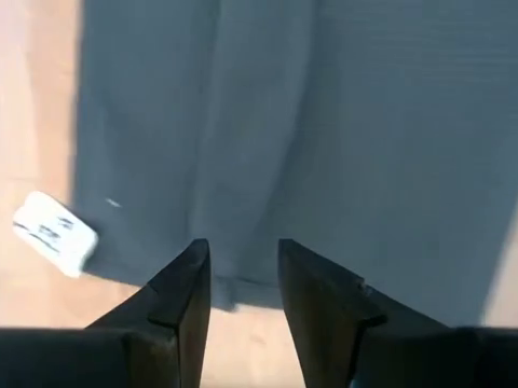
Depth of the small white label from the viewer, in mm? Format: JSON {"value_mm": 216}
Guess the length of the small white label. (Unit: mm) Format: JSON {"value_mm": 53}
